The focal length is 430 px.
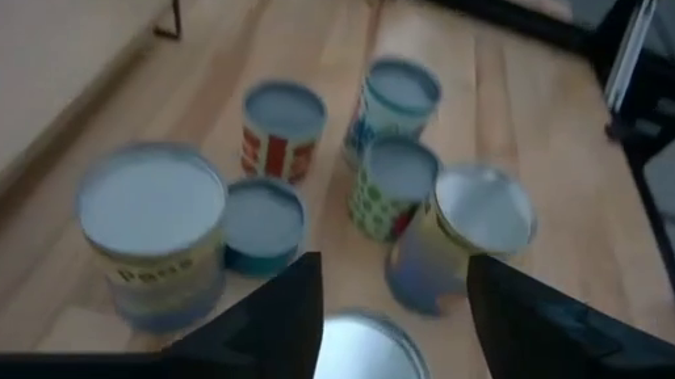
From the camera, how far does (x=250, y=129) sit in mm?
320

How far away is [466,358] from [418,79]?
225 millimetres

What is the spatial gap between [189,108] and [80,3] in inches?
4.81

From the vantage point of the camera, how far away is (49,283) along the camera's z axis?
271 millimetres

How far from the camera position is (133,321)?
26.1cm

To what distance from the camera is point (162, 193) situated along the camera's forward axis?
0.217 m

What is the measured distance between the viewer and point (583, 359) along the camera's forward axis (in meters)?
0.058

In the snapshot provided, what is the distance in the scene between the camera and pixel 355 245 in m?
0.339

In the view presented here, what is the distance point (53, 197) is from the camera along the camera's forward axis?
30.8 cm

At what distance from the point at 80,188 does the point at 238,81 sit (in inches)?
9.68

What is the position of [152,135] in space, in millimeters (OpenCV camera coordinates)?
(-152, -44, 361)

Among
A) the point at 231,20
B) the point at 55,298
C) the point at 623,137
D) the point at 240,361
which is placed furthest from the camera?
the point at 623,137

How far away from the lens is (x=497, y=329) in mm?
86

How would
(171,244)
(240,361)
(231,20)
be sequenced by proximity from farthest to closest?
(231,20) → (171,244) → (240,361)

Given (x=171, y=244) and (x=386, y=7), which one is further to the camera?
(x=386, y=7)

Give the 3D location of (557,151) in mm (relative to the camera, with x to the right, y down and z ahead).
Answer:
(261, -45, 490)

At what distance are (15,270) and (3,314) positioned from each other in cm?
2.8

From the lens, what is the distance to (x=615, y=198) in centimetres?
46.2

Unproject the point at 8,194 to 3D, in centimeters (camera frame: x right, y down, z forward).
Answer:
(-22.4, 0.4, 30.1)

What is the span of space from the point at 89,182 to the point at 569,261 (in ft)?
1.262

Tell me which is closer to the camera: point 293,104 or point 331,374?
point 331,374

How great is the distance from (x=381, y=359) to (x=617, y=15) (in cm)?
66.7

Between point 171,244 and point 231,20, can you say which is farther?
point 231,20
